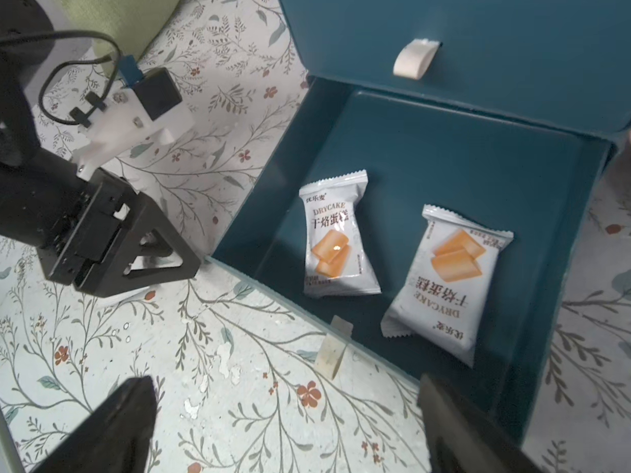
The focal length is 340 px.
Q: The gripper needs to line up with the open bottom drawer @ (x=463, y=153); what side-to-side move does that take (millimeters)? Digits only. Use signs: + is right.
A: 137
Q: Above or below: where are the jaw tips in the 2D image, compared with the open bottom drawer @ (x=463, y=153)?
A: below
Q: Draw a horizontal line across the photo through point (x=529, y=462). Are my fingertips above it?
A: yes
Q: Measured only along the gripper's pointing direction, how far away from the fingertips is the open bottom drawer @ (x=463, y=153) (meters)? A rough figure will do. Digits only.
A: 0.19
